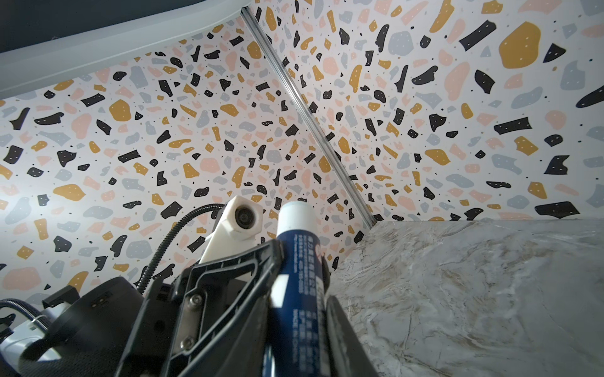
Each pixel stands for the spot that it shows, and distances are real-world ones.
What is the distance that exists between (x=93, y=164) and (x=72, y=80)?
9.61 inches

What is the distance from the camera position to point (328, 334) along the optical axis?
2.89 inches

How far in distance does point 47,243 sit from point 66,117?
32.2cm

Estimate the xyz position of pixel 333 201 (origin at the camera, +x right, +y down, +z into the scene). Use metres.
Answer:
(0.149, 0.060, 0.883)

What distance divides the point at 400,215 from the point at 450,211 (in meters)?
0.178

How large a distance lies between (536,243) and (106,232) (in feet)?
3.319

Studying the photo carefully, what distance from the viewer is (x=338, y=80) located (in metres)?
0.695

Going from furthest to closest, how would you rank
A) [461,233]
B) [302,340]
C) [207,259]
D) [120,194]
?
[120,194], [461,233], [207,259], [302,340]

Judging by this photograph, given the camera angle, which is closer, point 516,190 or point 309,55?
point 516,190

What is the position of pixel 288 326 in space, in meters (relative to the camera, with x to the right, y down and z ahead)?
(-0.003, 0.046, 0.075)

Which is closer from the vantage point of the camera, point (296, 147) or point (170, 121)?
point (170, 121)

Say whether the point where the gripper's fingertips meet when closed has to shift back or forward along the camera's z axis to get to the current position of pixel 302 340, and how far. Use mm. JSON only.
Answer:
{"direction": "back", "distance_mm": 25}

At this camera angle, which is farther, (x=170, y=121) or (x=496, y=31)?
(x=170, y=121)

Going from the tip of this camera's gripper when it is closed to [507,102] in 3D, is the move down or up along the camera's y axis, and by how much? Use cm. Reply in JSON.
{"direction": "up", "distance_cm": 20.8}

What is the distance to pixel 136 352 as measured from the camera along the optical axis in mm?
110

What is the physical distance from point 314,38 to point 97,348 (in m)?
0.797

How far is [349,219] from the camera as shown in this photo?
2.951ft

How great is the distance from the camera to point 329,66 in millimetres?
691

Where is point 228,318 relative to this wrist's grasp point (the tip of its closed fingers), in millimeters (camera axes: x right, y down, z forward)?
(-33, 10, 9)

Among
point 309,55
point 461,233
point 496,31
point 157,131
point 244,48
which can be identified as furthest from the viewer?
point 244,48

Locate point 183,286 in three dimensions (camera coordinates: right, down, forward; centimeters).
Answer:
(-7.4, 6.1, 13.9)

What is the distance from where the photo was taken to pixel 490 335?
337 mm

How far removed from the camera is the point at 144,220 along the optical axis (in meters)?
0.626

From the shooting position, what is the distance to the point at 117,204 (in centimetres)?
60.6

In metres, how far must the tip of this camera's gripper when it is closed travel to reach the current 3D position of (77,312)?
0.179

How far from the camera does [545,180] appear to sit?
0.438m

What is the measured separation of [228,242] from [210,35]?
2.865 feet
